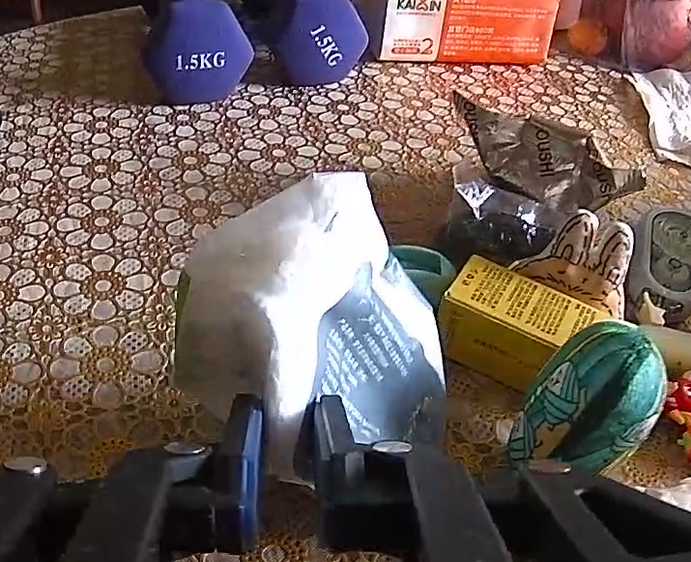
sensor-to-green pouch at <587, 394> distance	0.196 m
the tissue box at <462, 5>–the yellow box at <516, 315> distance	0.278 m
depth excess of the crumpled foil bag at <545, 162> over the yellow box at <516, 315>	0.053 m
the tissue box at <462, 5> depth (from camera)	0.465 m
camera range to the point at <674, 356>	0.279 m
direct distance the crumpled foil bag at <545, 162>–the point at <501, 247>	0.053 m
